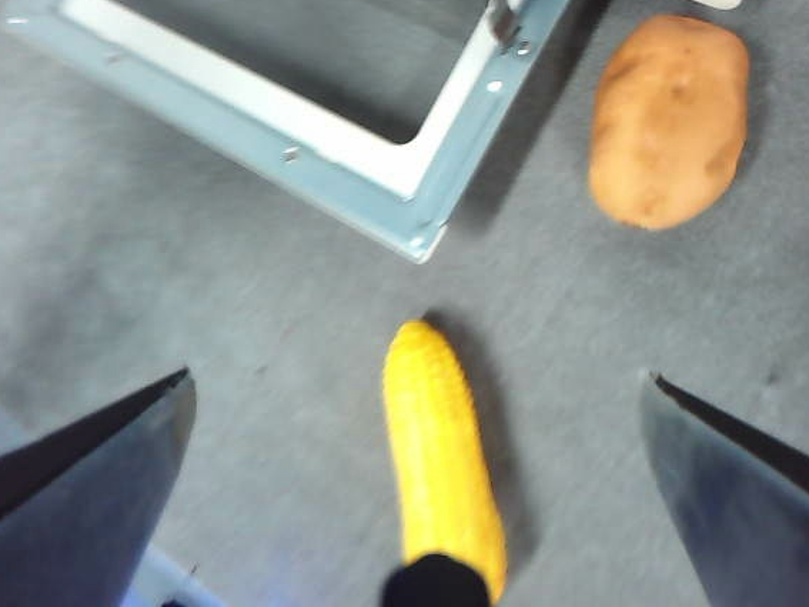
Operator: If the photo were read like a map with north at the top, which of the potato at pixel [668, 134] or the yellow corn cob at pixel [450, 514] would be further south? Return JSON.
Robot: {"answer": "the yellow corn cob"}
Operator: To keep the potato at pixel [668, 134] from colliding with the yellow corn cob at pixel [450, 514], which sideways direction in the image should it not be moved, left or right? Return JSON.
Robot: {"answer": "left"}
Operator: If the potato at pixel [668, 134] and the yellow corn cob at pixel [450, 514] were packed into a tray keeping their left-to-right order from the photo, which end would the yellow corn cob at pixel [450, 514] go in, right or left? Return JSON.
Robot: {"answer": "left"}
